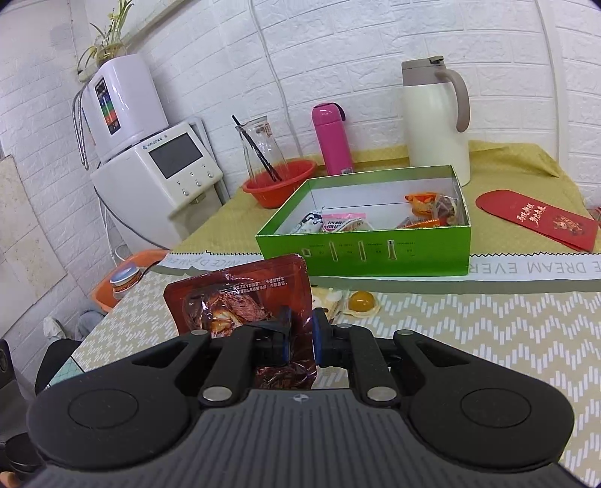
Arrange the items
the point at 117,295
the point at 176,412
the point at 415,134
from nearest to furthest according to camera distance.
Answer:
the point at 176,412, the point at 415,134, the point at 117,295

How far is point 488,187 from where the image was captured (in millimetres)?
455

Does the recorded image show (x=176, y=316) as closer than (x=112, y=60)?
Yes

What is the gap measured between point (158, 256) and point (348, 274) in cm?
70.8

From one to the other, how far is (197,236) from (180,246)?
0.05m

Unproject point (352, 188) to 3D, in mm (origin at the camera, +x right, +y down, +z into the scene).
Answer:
(94, -106, 514)

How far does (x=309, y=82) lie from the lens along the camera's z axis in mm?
600

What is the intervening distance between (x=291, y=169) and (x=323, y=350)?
2.183 feet

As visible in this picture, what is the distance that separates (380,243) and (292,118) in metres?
0.50

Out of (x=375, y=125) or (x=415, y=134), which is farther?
(x=375, y=125)

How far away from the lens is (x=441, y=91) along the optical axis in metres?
0.40

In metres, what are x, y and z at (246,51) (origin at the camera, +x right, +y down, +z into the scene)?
(-0.147, -0.509, 0.600)

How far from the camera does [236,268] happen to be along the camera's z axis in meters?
0.15

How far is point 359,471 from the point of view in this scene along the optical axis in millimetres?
36

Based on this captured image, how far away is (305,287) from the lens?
14.9 cm

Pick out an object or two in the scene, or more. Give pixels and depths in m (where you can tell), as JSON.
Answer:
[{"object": "dark red packet", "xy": [240, 296], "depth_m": 0.152}, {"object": "pink bottle", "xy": [332, 138], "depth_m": 0.579}, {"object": "glass carafe", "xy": [262, 146]}, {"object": "cream thermos jug", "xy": [431, 116], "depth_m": 0.434}, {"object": "green box", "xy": [375, 247], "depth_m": 0.323}, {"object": "red bowl", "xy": [282, 186], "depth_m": 0.587}]

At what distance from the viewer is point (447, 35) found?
15.89 inches

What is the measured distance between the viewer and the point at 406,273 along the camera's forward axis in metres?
0.33
